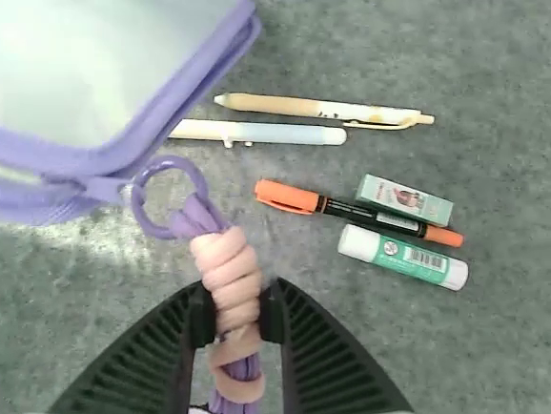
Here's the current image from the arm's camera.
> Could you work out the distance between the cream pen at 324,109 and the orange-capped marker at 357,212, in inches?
2.8 in
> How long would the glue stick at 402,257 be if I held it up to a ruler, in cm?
8.2 cm
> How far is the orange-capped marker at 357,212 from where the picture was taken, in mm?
276 mm
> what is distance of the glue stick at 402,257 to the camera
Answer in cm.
26.8 cm
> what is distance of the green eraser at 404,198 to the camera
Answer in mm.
270 mm
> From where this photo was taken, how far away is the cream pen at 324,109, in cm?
28.1 cm
